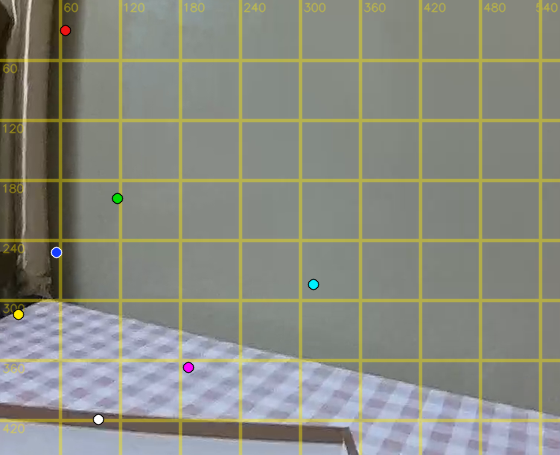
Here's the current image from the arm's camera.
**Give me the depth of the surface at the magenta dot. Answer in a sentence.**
The camera sees the surface at the magenta dot at a depth of 476 mm.

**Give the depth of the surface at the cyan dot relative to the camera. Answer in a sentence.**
The z-distance from the camera to the surface at the cyan dot is 549 mm.

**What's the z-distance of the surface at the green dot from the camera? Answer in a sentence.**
From where the picture was taken, the surface at the green dot is about 649 mm away.

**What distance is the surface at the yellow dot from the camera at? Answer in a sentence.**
Along the camera's viewing axis, the surface at the yellow dot is 588 mm out.

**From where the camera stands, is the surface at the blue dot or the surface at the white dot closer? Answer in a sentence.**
Weighing the surface at the blue dot against the surface at the white dot for camera distance, the nearer is the surface at the white dot.

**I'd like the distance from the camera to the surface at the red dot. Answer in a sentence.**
Seen from the camera, the surface at the red dot lies at a depth of 664 mm.

